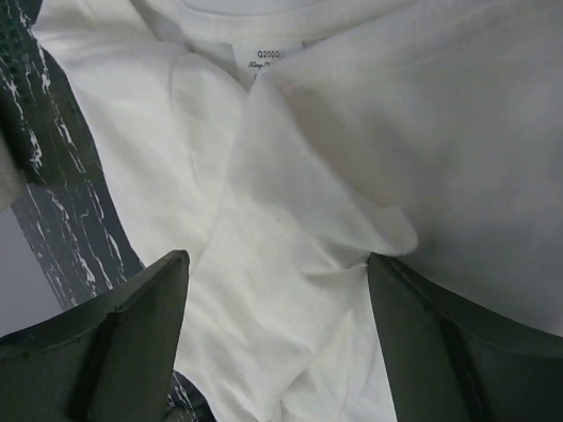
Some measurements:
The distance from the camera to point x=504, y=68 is 0.10 meters.
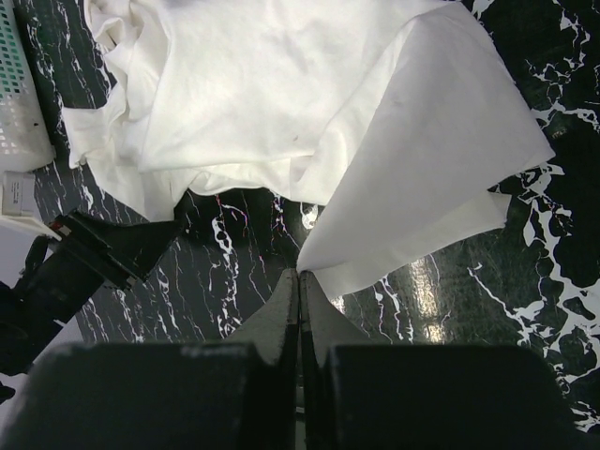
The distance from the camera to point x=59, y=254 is 0.34 meters.
